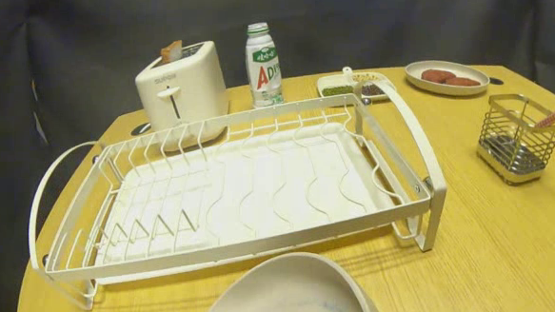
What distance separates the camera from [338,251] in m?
0.288

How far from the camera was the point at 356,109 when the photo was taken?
42.7cm

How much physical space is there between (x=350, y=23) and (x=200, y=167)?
672mm

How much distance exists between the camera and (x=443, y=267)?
0.239 meters

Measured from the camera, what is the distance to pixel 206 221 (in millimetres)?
368

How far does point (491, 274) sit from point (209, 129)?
0.428 metres

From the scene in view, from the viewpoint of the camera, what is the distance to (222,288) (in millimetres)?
276

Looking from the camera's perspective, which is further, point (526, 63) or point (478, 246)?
point (526, 63)

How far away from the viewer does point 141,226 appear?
375 millimetres

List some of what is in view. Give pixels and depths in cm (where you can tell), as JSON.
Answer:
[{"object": "dish rack", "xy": [227, 193], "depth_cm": 40.4}, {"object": "basket", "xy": [519, 142]}]

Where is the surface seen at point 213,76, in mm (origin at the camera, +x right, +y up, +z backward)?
(-121, 159, -532)

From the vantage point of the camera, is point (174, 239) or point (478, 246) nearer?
point (478, 246)

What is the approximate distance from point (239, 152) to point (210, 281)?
0.241 metres

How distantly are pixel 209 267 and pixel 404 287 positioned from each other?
0.649 feet

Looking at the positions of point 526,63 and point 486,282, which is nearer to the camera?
point 486,282

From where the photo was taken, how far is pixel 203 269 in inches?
12.07

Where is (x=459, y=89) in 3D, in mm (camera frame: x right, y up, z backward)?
(357, 170, -550)

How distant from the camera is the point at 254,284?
0.689ft
